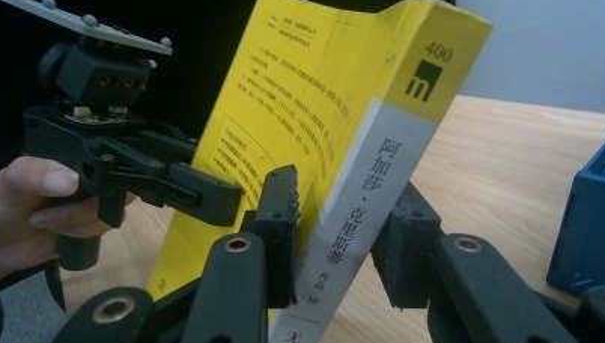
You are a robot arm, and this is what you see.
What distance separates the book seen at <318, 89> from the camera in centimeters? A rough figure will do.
11 centimeters.
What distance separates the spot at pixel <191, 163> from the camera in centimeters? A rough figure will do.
21 centimeters.
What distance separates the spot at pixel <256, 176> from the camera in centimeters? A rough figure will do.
16 centimeters.
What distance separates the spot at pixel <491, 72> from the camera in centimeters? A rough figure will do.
173 centimeters.
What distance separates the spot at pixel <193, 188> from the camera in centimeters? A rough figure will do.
17 centimeters.
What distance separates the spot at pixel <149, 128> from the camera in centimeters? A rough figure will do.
23 centimeters.
